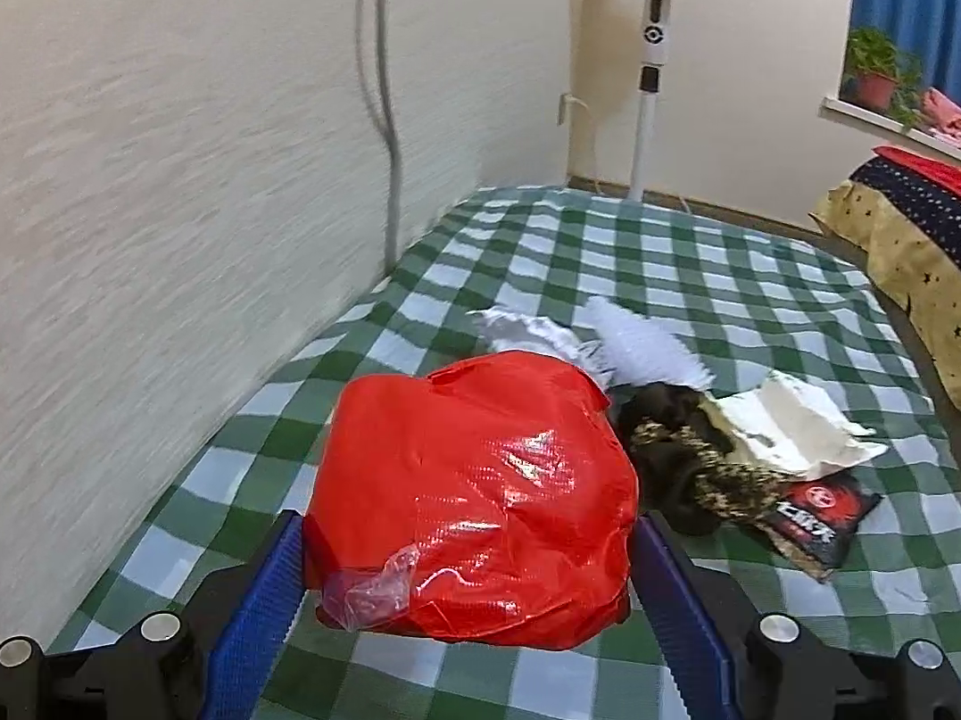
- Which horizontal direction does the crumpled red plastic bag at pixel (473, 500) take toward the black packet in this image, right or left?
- Right.
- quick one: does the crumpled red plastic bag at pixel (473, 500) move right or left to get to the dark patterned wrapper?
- Right.
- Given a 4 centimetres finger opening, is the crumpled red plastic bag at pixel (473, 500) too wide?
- Yes.
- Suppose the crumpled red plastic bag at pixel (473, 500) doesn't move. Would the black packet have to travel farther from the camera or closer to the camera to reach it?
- Closer.
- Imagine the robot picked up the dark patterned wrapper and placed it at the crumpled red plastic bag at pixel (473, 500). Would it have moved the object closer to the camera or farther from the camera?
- Closer.
